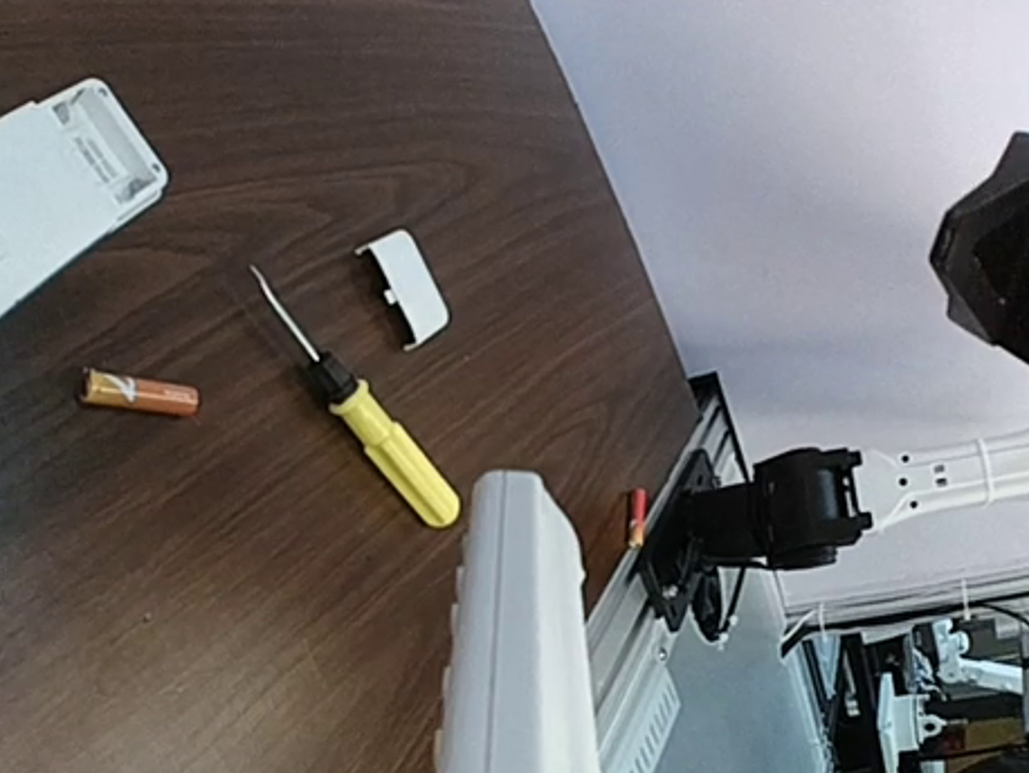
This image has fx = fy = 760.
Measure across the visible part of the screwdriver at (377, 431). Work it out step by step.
Real size ~ 13.2 cm
Edges: (265, 296), (453, 523)
Size in pixels = sqrt((453 - 265)**2 + (523 - 296)**2) = 295 px
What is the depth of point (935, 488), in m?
0.490
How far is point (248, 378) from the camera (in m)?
0.280
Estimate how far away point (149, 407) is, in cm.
23.3
